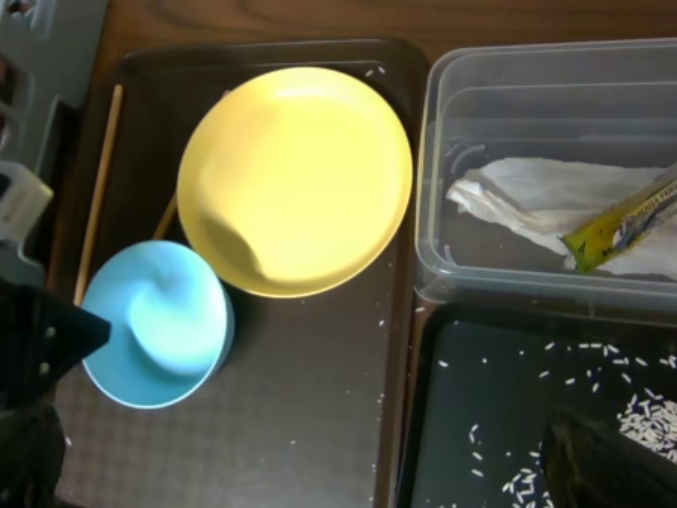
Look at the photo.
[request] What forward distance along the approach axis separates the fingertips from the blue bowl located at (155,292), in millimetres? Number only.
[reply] 281
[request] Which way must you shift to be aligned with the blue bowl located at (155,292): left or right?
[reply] left
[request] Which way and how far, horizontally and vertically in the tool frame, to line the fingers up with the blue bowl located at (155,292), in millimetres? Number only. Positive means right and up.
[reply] [-117, -111]
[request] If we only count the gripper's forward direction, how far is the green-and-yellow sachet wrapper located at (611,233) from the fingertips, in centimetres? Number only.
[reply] 20.8
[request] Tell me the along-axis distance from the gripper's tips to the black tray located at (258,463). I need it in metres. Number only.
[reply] 0.194
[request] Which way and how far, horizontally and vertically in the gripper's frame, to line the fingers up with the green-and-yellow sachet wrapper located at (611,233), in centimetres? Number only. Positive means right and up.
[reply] [+19.2, -3.3]
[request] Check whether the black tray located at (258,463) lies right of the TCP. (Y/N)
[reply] N
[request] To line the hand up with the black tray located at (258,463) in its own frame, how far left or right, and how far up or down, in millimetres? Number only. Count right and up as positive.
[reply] [-29, -208]
